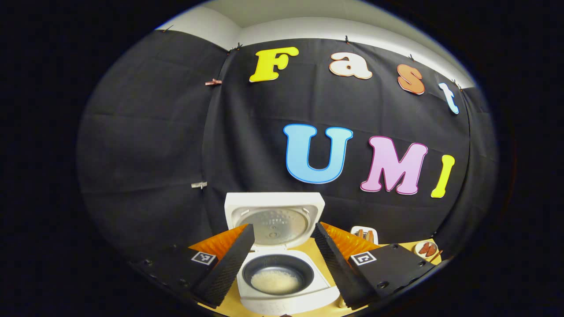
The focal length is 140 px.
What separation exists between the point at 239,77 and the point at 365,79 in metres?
0.727

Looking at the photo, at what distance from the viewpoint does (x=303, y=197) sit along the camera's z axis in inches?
11.66

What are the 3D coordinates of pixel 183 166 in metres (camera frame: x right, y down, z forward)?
(-0.557, 0.030, 0.646)

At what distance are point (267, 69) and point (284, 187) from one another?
75.1 centimetres

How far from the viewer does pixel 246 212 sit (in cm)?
28.0

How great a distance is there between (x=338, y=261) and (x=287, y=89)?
0.758m

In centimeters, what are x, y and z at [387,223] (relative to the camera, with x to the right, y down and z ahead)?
(50.0, 33.3, 47.4)

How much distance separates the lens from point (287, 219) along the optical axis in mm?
321

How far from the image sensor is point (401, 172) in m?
0.474

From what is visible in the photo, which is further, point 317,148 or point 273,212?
point 317,148

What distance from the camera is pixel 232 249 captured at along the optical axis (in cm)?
8.7

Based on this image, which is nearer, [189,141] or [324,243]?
[324,243]

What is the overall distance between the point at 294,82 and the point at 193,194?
3.006 feet

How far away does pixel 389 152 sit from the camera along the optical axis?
0.498 m

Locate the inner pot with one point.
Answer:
(278, 268)

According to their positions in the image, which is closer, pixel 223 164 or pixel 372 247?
pixel 372 247

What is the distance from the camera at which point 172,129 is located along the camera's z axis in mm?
544

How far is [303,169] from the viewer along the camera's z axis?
2.088 ft
